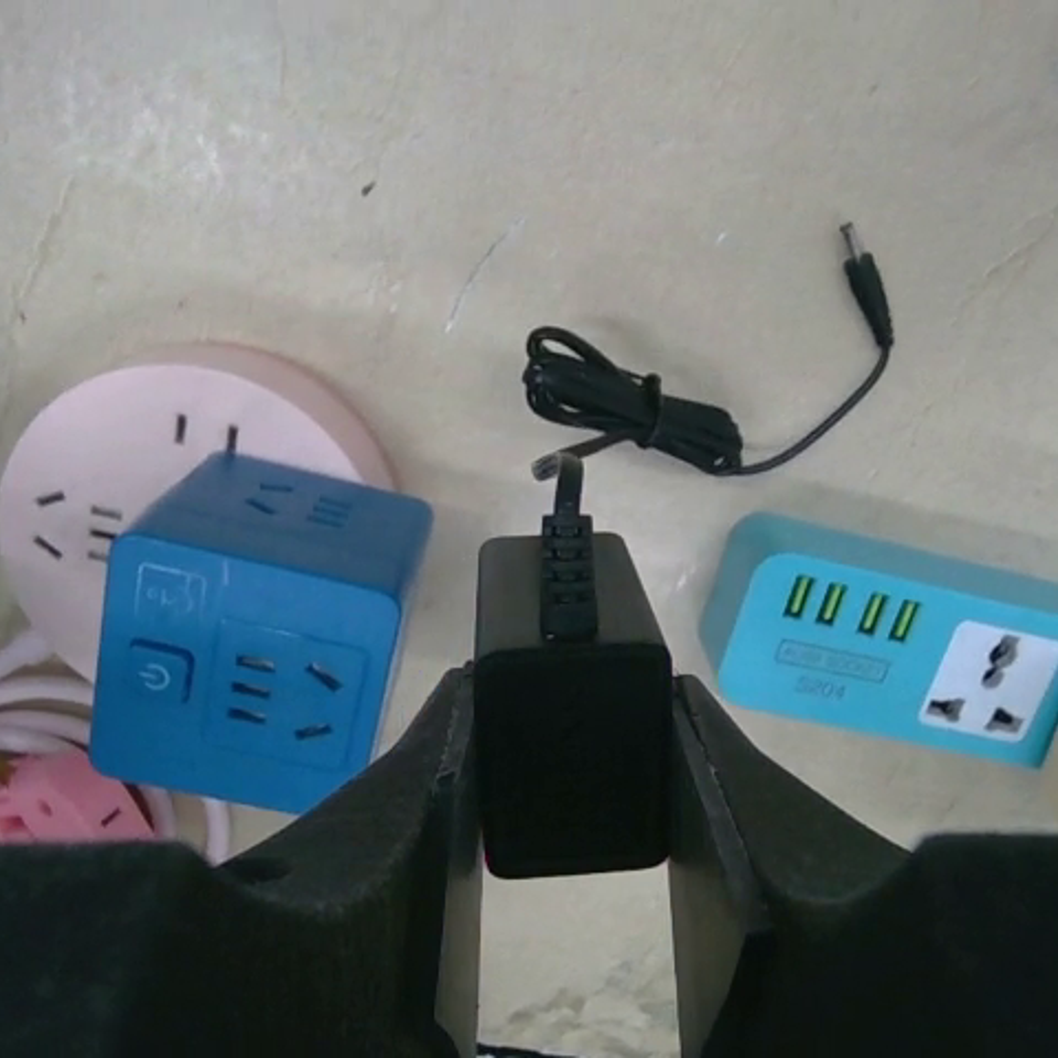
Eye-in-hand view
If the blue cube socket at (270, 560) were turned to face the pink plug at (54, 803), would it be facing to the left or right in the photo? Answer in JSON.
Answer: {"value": "left"}
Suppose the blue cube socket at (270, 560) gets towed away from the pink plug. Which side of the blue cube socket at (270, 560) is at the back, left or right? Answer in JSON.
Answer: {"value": "left"}
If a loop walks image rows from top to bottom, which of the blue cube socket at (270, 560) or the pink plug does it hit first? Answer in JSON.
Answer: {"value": "the blue cube socket"}
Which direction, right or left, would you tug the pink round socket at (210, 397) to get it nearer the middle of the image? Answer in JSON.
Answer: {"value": "right"}
